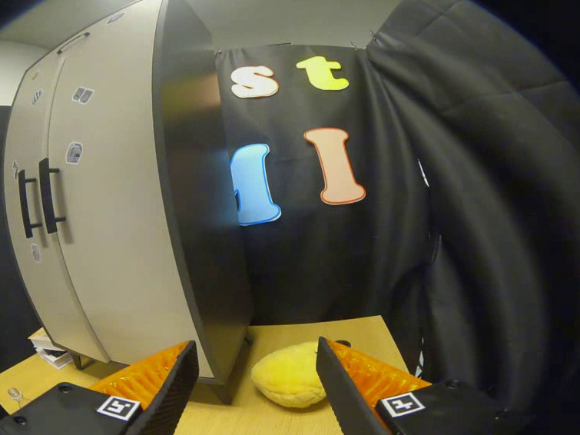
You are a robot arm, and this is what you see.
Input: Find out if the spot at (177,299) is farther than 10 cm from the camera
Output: Yes.
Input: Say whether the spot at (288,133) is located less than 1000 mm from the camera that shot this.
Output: Yes.
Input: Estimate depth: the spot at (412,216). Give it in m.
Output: 0.78 m.
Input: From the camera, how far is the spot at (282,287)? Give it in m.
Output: 0.74 m.
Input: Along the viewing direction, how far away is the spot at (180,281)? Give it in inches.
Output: 11 in.
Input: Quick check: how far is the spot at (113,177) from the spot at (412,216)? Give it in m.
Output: 0.84 m.
